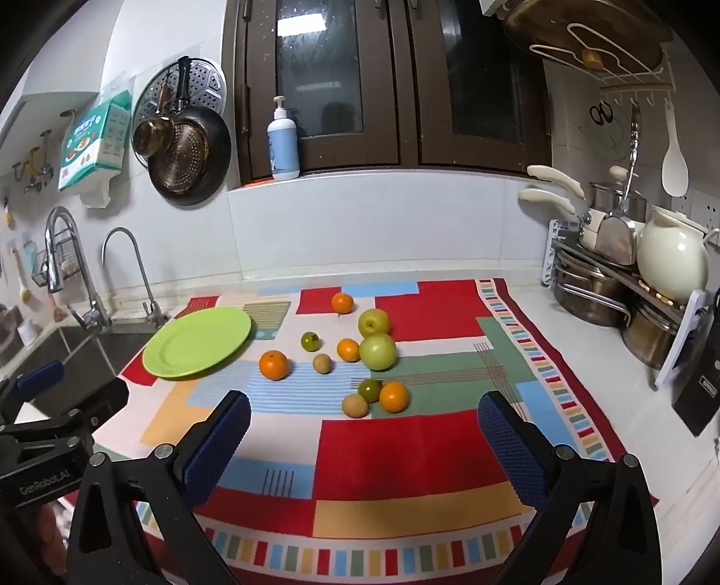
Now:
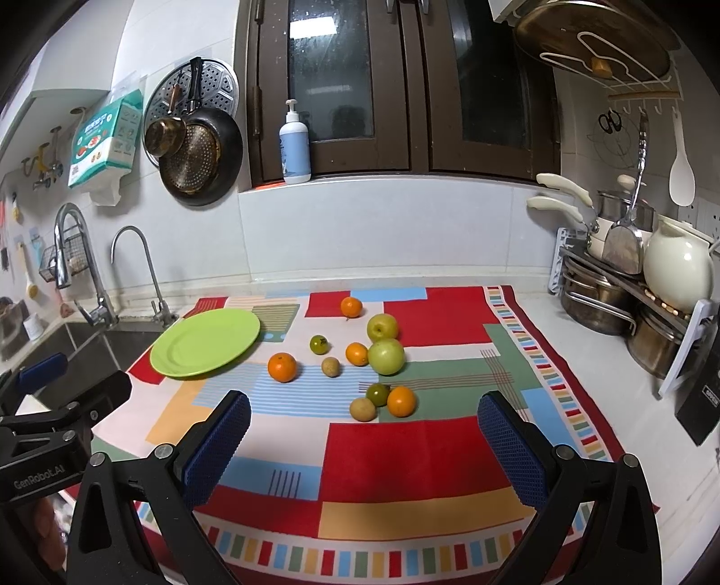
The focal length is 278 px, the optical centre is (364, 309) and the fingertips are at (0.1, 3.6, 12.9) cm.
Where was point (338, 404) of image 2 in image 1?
[331, 401]
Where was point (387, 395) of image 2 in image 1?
[379, 391]
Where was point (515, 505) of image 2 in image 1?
[514, 502]
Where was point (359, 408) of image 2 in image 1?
[351, 405]
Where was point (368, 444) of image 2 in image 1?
[362, 441]
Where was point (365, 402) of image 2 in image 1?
[357, 399]
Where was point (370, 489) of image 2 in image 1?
[365, 487]
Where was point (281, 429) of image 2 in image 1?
[275, 427]
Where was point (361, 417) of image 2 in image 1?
[353, 414]
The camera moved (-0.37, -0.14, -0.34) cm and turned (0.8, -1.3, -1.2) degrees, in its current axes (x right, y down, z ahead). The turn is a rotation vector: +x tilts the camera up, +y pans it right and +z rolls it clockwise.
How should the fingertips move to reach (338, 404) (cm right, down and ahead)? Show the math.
Match in image 1: (331, 401)
Lens distortion: small
Corrected for the turn = (331, 401) rotated by (-0.8, 1.3, 1.2) degrees = (335, 404)
Disparity in x = 335 − 338 = -3 px, too small to triangulate
Estimated depth ≈ 32.8 cm
Right of the camera ≈ -3.2 cm
Down from the camera ≈ 11.7 cm
Offset = (right, down, depth) − fingertips = (-3.2, 11.7, 32.8) − (0.1, 3.6, 12.9) = (-3.3, 8.1, 19.9) cm
Between the fingers? no
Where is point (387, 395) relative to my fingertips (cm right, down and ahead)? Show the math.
Match in image 1: (379, 391)
Lens distortion: small
Corrected for the turn = (379, 391) rotated by (-0.8, 1.3, 1.2) degrees = (384, 396)
Disparity in x = 384 − 387 = -3 px, too small to triangulate
Estimated depth ≈ 31.4 cm
Right of the camera ≈ 2.7 cm
Down from the camera ≈ 10.1 cm
Offset = (right, down, depth) − fingertips = (2.7, 10.1, 31.4) − (0.1, 3.6, 12.9) = (2.6, 6.5, 18.5) cm
Between the fingers? no
